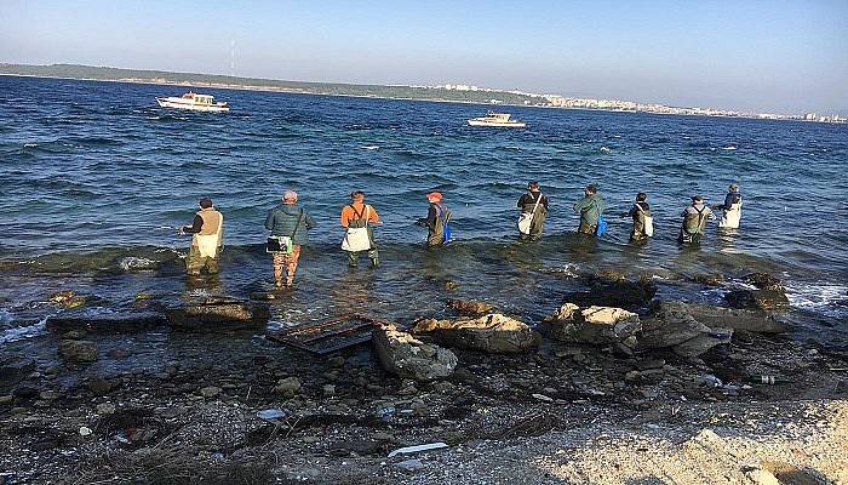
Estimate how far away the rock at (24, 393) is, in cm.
793.0
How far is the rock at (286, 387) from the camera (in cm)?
828.1
